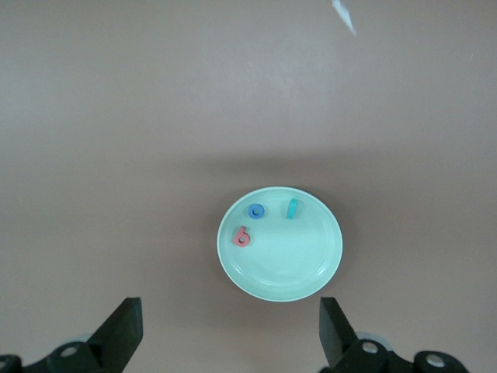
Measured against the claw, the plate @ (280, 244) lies right.
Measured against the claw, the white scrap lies right.
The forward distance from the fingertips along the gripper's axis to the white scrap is 10.6 inches.
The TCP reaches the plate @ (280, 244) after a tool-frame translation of 2.3 inches to the right, 2.2 inches down and 13.0 inches forward.
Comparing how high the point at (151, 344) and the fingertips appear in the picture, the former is lower.
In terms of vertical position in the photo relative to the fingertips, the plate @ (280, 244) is further up.
